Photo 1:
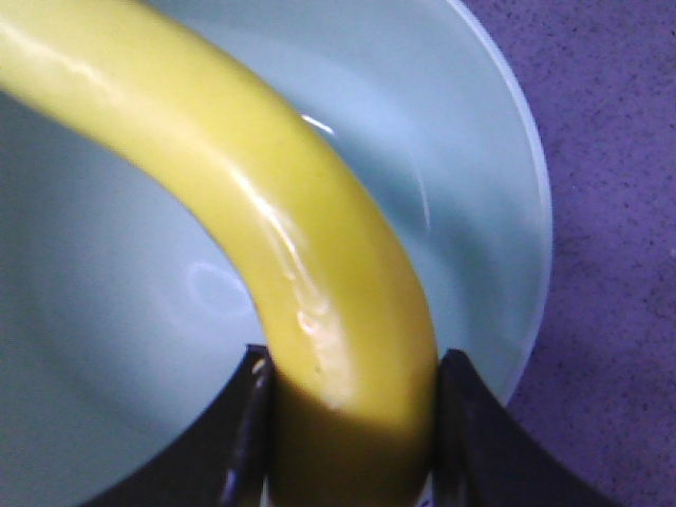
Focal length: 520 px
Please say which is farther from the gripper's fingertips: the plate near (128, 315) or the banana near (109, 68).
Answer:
plate
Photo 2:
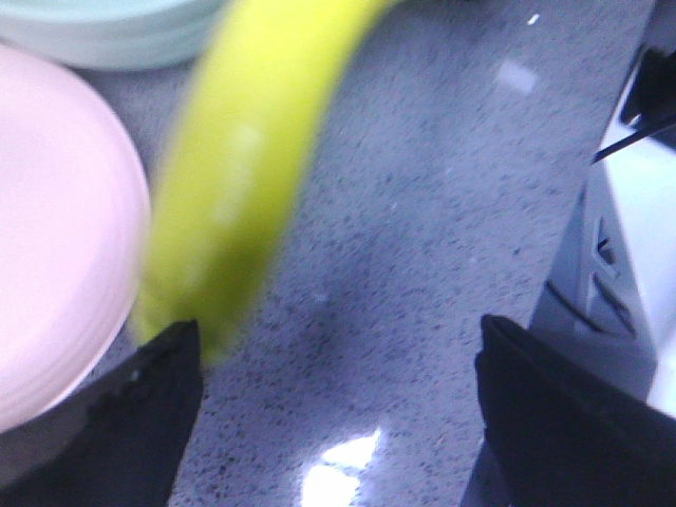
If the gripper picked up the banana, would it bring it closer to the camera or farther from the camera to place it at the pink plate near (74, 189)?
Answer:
farther
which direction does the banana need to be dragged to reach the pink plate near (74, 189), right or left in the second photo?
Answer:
left
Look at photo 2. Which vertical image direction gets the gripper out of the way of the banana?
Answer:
down
